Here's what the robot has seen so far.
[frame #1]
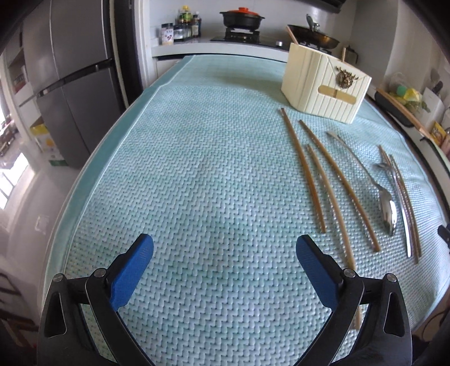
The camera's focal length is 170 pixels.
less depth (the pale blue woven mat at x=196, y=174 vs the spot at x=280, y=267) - The spot at x=280, y=267
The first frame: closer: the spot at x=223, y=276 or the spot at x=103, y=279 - The spot at x=103, y=279
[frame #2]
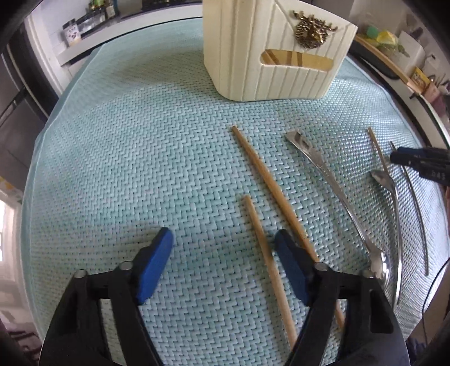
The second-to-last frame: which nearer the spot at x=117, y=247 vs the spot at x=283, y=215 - The spot at x=117, y=247
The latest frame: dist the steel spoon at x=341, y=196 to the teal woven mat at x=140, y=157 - 182 mm
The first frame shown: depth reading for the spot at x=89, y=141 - 864 mm
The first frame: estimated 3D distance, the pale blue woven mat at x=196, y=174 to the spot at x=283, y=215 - 95 mm
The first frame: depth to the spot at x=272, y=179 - 180 mm
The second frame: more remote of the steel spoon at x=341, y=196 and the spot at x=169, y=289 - The steel spoon at x=341, y=196
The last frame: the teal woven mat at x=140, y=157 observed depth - 144 mm
